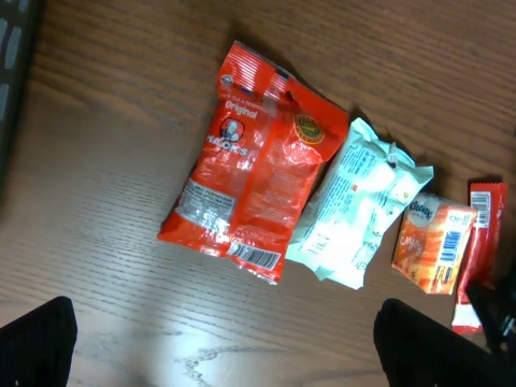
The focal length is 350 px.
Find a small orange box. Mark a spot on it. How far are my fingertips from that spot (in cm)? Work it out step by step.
Where the fingertips would meet: pixel (218, 317), depth: about 9.5 cm
Small orange box: pixel (439, 219), depth: about 27.1 cm
Forward = object depth - fingertip depth = 27.1 - 9.5 = 17.6 cm
Right of the fingertips: about 17.0 cm
Down from the fingertips: about -1.4 cm
Straight-line distance = sqrt(forward^2 + right^2 + down^2) = sqrt(17.6^2 + 17.0^2 + (-1.4)^2) = 24.5 cm
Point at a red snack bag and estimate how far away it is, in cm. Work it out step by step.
Pixel: (276, 134)
Opposite edges: (224, 256), (293, 76)
Size in the image = sqrt((293 - 224)^2 + (256 - 76)^2) = 193 px
Physical size: about 15.1 cm
Distance = focal length * physical size / size in the image = 350 * 15.1 / 193 = 27.4 cm
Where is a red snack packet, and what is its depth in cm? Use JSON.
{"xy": [486, 192], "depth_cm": 31.6}
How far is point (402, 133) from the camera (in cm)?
30.2
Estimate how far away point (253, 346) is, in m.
0.337
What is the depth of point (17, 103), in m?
0.271
